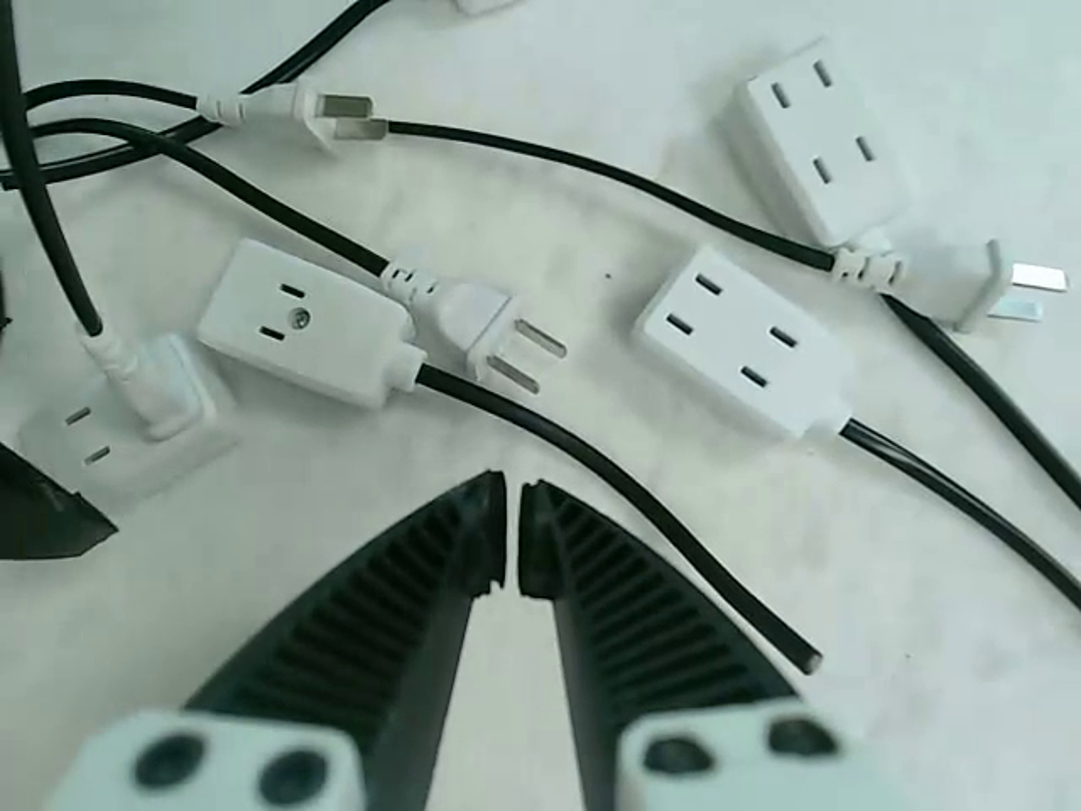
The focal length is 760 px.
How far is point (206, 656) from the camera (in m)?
0.194
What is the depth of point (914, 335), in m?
0.204
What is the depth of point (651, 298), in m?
0.210
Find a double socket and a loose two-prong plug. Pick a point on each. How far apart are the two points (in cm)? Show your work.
Double socket: pixel (744, 338), depth ≈ 18.8 cm
Loose two-prong plug: pixel (492, 347), depth ≈ 20.4 cm
Difference in the image plane ≈ 6.3 cm
Depth difference = 20.4 - 18.8 = 1.6 cm
Straight-line distance = sqrt(difference in the image plane^2 + depth difference^2) = sqrt(6.3^2 + 1.6^2) = 6.5 cm
